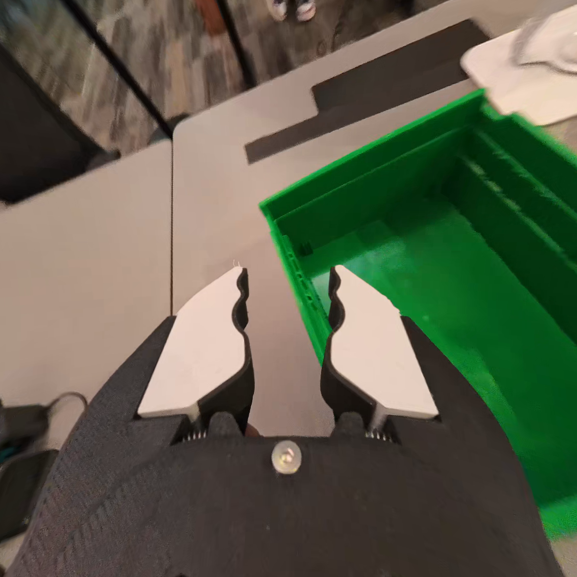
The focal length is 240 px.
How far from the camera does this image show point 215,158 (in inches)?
16.52

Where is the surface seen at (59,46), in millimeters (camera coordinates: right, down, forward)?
(-2608, -2766, 2759)

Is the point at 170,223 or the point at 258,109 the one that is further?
the point at 258,109

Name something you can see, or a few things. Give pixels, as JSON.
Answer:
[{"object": "cable", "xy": [72, 393]}]

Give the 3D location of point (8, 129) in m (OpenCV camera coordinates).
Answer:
(-0.766, -0.435, 0.662)

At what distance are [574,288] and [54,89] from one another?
12.962 feet

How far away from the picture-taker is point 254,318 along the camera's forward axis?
0.30 metres

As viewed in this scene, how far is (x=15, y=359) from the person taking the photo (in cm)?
40.1

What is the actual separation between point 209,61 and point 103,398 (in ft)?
8.40

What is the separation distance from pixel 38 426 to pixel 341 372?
474mm

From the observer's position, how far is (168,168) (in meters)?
0.45

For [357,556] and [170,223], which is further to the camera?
[170,223]

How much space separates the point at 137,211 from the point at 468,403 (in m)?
0.52

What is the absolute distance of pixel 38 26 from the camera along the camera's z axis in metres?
3.15

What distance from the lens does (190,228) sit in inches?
15.08

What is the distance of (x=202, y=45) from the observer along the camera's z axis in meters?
1.95

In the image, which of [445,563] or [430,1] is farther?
[430,1]

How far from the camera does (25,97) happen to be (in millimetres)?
613
